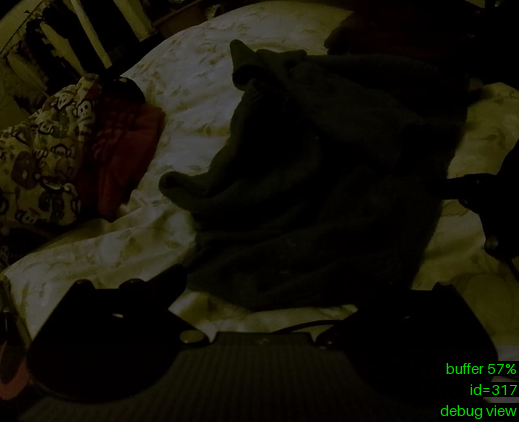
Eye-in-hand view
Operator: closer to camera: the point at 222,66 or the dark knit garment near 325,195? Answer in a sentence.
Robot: Between the dark knit garment near 325,195 and the point at 222,66, the nearer to the camera turns out to be the dark knit garment near 325,195.
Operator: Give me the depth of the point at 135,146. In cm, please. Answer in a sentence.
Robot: From the viewpoint of this photo, the point at 135,146 is 45.3 centimetres away.
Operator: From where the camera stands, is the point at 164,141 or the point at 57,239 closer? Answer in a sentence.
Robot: The point at 164,141 and the point at 57,239 differ in depth, and the closer of them is the point at 57,239.
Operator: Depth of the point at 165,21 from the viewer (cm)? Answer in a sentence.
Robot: The point at 165,21 is at a depth of 111.8 centimetres.
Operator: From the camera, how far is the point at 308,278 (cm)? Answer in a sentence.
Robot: Judging by eye, the point at 308,278 is 23.1 centimetres from the camera.
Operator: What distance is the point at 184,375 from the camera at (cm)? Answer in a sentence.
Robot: The camera is separated from the point at 184,375 by 4.6 centimetres.
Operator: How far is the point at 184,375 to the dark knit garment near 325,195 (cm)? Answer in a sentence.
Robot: The vector from the point at 184,375 to the dark knit garment near 325,195 has a length of 26.3 centimetres.
